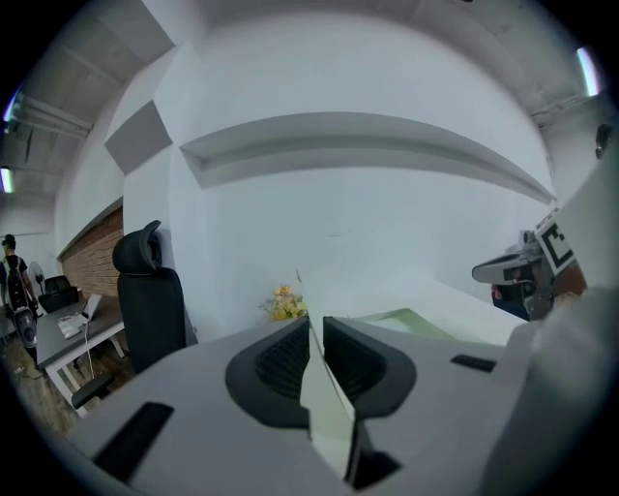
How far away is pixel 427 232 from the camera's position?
1.974 feet

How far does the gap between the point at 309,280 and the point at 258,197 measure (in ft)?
1.35

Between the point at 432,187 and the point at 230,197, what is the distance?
3.154ft

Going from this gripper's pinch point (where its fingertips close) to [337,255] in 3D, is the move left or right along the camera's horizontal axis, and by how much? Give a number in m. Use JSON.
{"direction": "right", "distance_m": 0.097}

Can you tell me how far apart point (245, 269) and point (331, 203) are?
463 millimetres

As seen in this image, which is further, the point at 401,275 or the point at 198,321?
the point at 401,275

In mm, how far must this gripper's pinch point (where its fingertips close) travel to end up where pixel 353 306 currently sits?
500

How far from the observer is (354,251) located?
0.60m

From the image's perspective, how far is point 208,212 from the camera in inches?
22.56

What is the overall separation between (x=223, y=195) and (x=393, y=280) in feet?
2.82

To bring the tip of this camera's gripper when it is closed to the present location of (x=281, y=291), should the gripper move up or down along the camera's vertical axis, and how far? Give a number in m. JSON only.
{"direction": "down", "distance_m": 0.107}

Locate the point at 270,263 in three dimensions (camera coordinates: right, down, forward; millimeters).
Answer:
(-176, 67, 602)

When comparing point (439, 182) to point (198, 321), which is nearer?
point (198, 321)

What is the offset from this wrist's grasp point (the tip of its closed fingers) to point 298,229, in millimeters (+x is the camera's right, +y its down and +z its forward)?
(-64, -131, 479)

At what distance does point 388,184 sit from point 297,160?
0.41 m

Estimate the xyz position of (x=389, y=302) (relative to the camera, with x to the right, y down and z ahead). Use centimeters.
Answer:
(30.6, 21.6, 52.1)

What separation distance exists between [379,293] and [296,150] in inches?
28.74

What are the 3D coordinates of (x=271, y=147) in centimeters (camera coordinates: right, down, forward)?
(-17.6, -43.5, 54.8)

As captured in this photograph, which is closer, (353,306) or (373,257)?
(353,306)

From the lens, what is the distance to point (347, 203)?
0.58 meters

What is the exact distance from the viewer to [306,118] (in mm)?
418

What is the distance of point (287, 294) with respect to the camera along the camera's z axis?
20.33 inches

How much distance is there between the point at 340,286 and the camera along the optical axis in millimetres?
618

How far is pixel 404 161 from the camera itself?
56.3 cm

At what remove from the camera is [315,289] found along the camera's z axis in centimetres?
61.7
